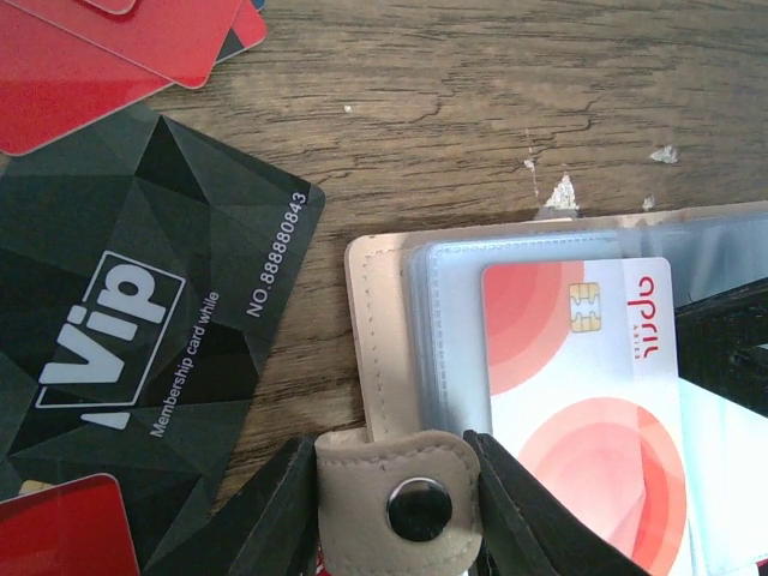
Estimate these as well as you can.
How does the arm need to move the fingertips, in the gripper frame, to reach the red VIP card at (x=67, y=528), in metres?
0.057 meters to the left; 0.001 meters down; 0.015 meters back
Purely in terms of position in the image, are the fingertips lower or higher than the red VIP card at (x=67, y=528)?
higher
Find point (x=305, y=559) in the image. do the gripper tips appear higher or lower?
higher
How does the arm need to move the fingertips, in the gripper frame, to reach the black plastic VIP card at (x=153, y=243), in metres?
0.045 meters to the left; 0.043 meters up; 0.012 meters forward
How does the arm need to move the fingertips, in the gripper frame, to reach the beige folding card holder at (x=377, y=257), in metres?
0.003 meters to the left; 0.036 meters up; 0.022 meters forward
